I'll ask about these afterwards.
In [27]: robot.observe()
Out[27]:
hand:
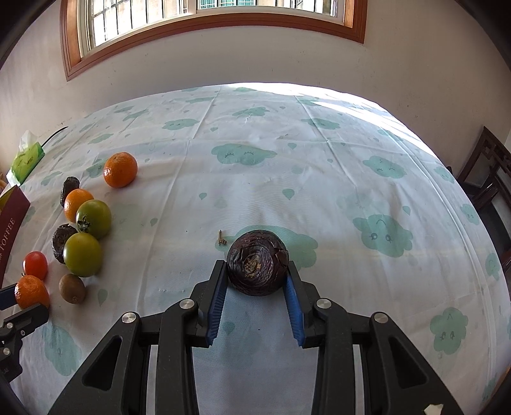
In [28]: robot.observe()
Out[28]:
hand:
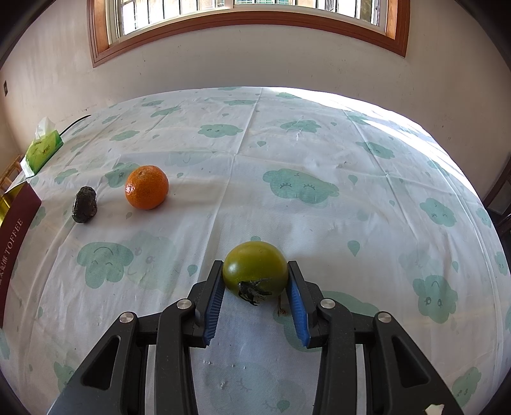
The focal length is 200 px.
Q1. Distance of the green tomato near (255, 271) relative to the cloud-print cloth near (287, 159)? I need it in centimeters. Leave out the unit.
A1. 14.6

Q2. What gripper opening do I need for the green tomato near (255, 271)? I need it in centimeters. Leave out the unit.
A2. 3.5

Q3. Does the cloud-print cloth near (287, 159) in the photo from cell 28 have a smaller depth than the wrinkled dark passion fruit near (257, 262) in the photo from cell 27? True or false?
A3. False

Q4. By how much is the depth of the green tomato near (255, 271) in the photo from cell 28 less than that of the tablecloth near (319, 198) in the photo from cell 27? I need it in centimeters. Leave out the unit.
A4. 7.4

